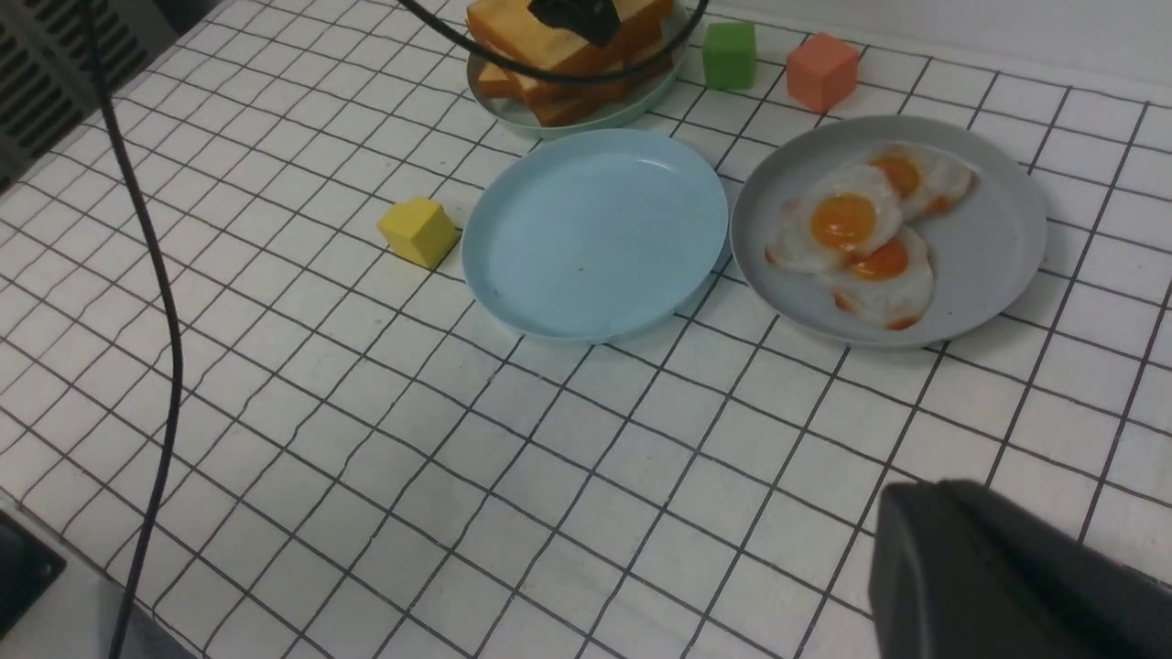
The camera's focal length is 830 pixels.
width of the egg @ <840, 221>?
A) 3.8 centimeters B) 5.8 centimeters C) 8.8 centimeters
C
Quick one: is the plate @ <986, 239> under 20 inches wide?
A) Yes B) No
A
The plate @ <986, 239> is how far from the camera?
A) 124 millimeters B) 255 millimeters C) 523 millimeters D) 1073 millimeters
C
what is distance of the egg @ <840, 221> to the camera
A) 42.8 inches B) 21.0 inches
B
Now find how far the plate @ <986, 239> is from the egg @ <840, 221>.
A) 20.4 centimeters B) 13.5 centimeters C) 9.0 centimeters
C
